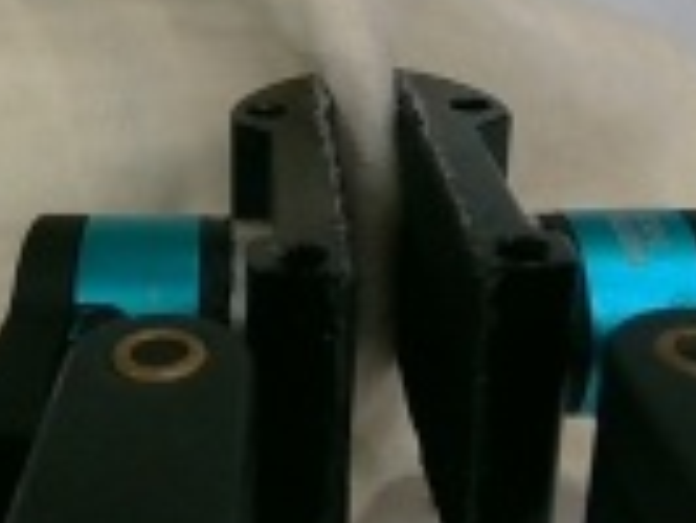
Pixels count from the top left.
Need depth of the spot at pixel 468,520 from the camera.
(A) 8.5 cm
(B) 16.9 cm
A
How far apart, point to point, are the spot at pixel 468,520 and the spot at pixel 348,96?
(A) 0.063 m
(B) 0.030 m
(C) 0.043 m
C
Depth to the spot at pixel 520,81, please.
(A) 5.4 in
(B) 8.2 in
A
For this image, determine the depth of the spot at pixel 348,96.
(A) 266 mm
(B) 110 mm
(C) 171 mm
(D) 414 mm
B
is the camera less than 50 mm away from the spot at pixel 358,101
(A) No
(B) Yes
A
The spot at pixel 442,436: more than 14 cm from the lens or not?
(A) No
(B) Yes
A
